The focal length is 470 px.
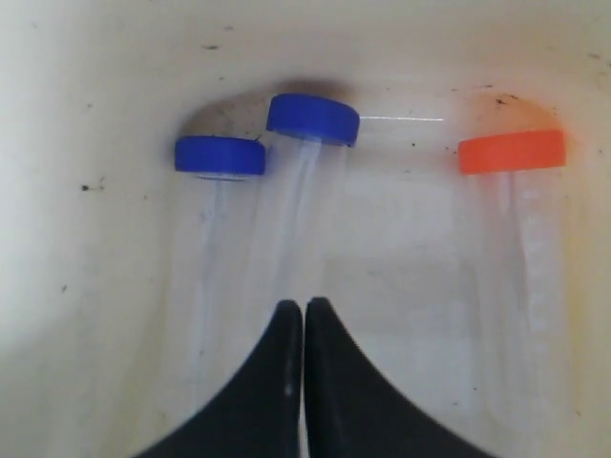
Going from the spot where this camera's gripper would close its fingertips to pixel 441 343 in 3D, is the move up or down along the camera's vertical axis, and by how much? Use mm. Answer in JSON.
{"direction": "down", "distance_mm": 21}

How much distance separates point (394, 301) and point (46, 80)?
0.143m

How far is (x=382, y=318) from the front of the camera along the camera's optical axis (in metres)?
0.192

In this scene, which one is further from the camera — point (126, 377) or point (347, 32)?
point (126, 377)

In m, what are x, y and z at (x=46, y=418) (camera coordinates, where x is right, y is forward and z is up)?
(-0.071, 0.131, -0.057)

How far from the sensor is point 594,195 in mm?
160

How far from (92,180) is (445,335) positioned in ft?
0.463

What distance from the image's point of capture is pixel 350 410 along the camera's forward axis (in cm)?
7.1

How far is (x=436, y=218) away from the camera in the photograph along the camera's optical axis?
0.188 metres

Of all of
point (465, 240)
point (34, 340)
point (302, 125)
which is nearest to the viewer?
point (34, 340)

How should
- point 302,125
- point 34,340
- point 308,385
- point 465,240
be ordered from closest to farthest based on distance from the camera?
point 308,385
point 34,340
point 302,125
point 465,240

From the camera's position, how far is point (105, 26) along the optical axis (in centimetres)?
10.8

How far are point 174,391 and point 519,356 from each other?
0.140 metres

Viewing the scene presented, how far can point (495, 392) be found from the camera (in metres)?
0.186

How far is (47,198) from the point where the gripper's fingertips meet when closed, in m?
0.075

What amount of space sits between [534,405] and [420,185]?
0.311 feet

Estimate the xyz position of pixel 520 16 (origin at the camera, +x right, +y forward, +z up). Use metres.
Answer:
(0.049, 0.108, 0.044)

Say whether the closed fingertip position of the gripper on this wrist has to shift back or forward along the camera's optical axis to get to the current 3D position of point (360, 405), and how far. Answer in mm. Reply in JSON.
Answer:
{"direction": "back", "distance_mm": 47}

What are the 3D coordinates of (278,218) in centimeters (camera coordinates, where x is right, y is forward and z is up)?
(-1.1, 19.6, -0.4)

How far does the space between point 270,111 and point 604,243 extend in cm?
12.2

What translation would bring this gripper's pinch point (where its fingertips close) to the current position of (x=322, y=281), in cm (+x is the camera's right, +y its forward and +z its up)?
(0.8, 7.4, 0.2)

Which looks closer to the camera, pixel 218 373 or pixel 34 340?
pixel 34 340

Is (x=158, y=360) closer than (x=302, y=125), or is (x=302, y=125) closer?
(x=302, y=125)

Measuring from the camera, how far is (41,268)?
4.88 inches

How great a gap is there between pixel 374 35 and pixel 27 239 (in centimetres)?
10.3

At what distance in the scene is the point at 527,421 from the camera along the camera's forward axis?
0.184m

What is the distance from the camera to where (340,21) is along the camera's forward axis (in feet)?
0.390
